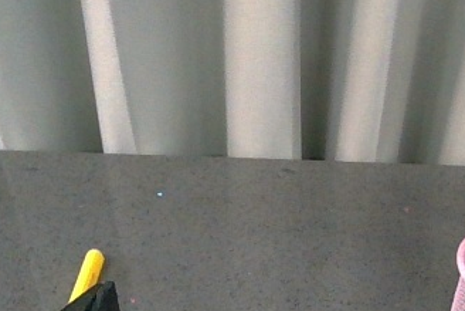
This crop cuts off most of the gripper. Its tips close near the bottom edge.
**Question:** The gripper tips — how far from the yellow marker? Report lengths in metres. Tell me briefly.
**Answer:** Around 0.410 m to the yellow marker.

